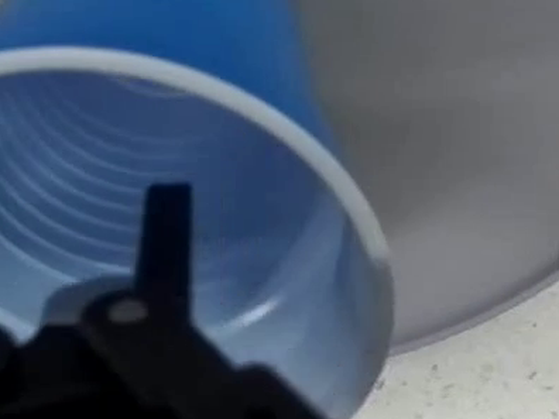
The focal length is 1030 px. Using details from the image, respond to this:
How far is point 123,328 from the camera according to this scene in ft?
0.374

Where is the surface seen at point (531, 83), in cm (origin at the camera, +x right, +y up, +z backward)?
(6.5, 3.3, -27.2)

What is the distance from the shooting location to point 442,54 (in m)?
0.268

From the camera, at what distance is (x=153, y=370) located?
105 millimetres

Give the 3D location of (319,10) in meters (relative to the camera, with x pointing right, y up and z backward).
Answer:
(0.010, 0.051, -0.261)

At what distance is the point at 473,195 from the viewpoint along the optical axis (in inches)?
11.48

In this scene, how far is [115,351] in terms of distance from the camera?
0.109 meters

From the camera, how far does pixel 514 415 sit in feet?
1.164

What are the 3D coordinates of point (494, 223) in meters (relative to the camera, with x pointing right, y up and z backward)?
(0.060, -0.003, -0.296)

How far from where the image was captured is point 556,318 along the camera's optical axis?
1.083 ft

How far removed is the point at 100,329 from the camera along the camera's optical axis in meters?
0.114

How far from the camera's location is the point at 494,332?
0.334 meters
